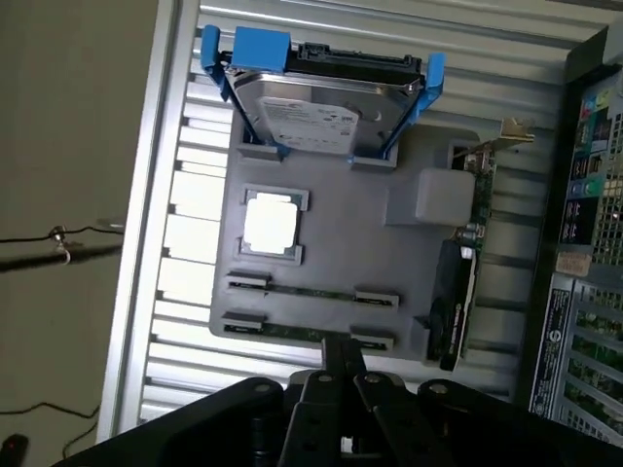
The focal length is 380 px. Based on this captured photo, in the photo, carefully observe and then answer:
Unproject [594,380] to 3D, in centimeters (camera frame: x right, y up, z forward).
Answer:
(21.5, -10.9, 28.7)

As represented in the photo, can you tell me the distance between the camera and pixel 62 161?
45.40 inches

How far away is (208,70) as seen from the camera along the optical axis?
0.190 meters

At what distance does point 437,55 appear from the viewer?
17.5cm

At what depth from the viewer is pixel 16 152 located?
1160 millimetres

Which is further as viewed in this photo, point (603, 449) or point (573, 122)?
point (573, 122)

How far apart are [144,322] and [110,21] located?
1173 mm

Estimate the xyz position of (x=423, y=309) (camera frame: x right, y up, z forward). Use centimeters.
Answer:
(9.9, -6.3, 33.4)

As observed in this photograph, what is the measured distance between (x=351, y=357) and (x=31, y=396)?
4.690ft

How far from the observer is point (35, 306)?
3.807ft

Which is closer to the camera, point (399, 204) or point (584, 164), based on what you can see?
point (399, 204)

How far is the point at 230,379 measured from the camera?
0.348m

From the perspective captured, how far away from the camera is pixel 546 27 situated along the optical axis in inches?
13.28

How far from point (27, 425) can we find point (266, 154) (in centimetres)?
136.9

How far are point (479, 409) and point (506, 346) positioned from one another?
294 millimetres

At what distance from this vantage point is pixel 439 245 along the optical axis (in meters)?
0.333

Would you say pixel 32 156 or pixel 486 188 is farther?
pixel 32 156

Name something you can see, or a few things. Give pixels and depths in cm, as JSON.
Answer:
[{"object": "grey holder", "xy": [330, 210], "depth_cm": 33.5}, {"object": "upright green expansion card", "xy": [467, 263], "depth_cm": 26.2}, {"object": "square processor", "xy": [270, 224], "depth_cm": 32.3}]
